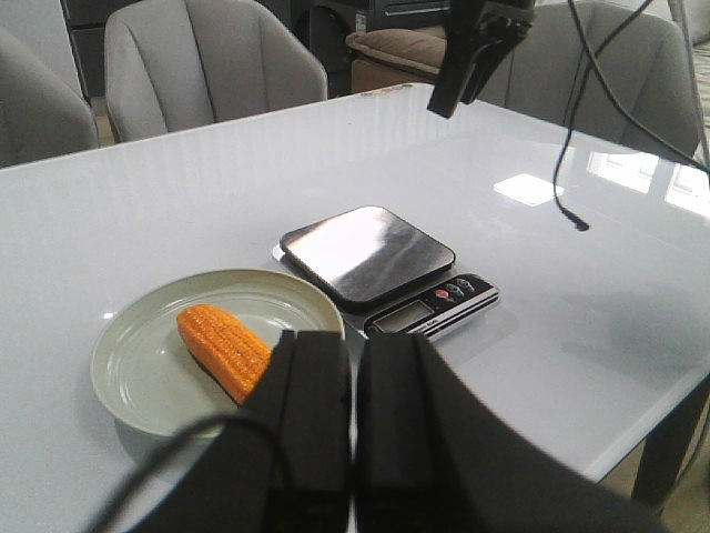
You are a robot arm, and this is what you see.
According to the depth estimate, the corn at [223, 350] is 41.0 centimeters from the camera.
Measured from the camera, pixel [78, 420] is 40.4 centimeters away.
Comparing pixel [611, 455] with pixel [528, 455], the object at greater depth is pixel [611, 455].
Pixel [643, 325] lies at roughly 51.2 centimeters from the camera.
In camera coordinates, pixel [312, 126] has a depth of 95.2 centimeters.
